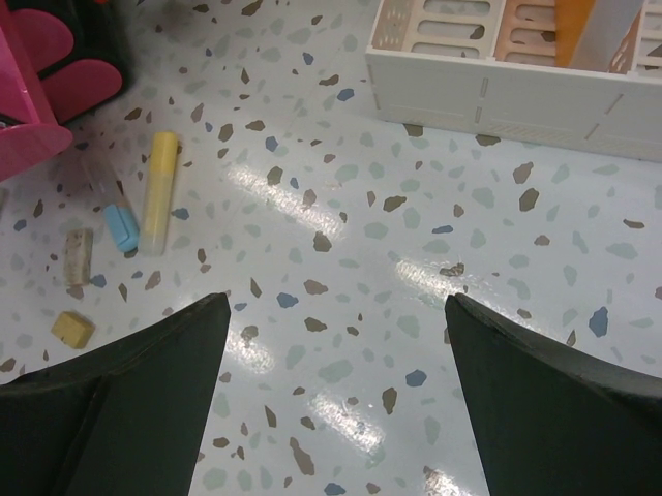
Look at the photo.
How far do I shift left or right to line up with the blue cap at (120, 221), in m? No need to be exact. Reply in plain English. I need to move sideways to line up with the blue cap at (120, 221), and the move is 0.20 metres to the left.
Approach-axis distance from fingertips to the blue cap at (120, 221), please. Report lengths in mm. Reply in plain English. The blue cap at (120, 221) lies ahead of the gripper tips, along the gripper axis, by 181 millimetres.
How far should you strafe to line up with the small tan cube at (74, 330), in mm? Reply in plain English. The left-right offset of the small tan cube at (74, 330) with respect to the end effector is 239 millimetres to the left.
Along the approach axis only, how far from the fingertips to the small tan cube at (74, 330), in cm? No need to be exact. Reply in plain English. Depth-wise, along the approach, the small tan cube at (74, 330) lies in front of the fingers by 10 centimetres.
